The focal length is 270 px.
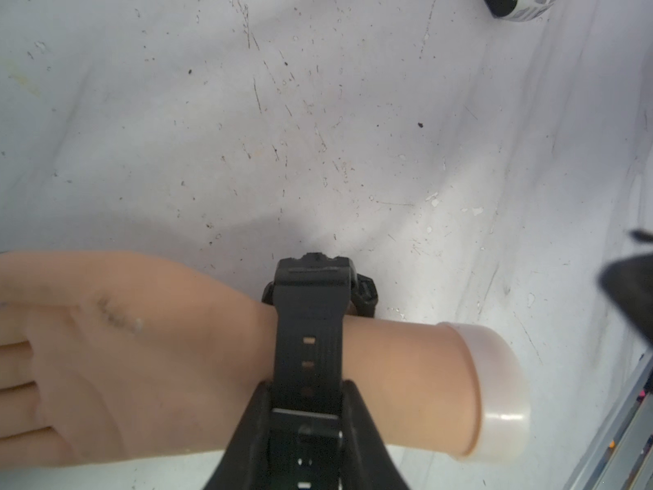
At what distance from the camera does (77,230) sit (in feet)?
0.40

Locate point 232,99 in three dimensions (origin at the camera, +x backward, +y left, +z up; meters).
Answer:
(-0.152, 0.054, 0.077)

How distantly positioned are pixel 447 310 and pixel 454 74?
0.525 feet

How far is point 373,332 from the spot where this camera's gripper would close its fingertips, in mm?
33

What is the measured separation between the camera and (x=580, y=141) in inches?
9.79

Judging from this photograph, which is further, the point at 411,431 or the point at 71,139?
the point at 71,139

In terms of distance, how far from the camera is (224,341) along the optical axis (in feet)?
0.30

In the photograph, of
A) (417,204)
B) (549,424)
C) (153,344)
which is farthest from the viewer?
(549,424)

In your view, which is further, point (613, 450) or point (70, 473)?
point (613, 450)

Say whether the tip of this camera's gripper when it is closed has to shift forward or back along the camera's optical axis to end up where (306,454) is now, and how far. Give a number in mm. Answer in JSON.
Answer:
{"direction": "back", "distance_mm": 18}

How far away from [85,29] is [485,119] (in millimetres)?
256

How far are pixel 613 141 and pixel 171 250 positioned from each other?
370mm

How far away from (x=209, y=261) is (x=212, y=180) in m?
0.04

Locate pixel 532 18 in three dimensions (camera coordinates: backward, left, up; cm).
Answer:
(-24.1, -17.2, 17.7)

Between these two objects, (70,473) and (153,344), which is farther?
(70,473)

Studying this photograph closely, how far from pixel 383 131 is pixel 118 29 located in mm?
158

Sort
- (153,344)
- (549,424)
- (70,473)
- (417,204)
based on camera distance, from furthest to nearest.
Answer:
(549,424) > (417,204) > (70,473) > (153,344)

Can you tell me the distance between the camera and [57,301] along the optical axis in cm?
8.5

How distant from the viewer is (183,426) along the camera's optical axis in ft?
0.31

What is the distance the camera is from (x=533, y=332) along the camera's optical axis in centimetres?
21.3

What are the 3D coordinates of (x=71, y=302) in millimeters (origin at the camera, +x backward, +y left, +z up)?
(-85, 84, -18)

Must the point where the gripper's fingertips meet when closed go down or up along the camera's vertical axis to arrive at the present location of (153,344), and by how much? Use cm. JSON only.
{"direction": "up", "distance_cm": 1.8}

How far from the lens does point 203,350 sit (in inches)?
3.56

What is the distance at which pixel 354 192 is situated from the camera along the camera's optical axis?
173 millimetres

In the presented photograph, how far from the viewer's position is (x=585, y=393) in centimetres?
22.5

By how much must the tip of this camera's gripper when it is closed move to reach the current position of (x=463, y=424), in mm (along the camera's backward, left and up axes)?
(-6, -55, -10)

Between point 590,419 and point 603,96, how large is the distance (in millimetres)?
258
